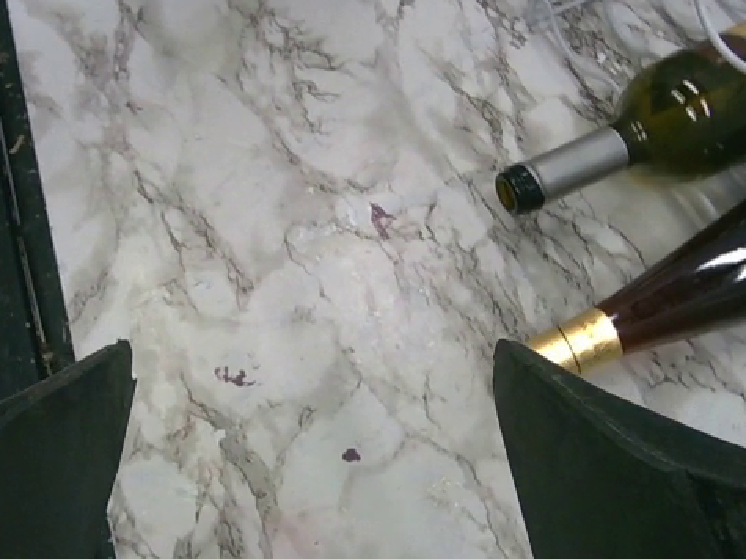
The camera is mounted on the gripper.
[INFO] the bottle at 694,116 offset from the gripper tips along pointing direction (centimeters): 19.6
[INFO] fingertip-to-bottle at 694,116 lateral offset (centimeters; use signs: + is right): +20.1
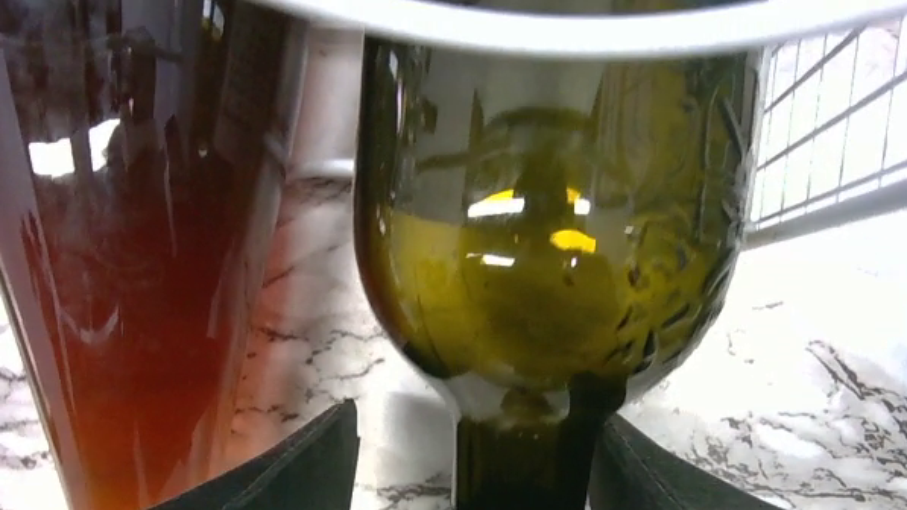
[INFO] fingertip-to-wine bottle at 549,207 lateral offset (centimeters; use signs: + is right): +1.5
